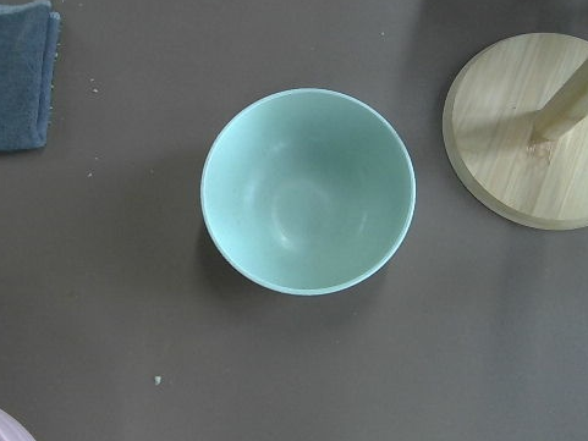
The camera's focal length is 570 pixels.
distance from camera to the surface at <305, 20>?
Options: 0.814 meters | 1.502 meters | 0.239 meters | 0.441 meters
0.441 meters

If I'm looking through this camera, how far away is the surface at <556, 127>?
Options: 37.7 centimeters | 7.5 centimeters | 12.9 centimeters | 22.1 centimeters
37.7 centimeters

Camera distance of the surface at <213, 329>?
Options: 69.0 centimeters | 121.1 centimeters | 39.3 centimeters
39.3 centimeters

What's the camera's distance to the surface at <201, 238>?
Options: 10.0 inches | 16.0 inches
16.0 inches

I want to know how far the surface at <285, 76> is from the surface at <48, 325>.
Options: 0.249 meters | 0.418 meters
0.249 meters

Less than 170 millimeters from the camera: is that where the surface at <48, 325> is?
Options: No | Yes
No

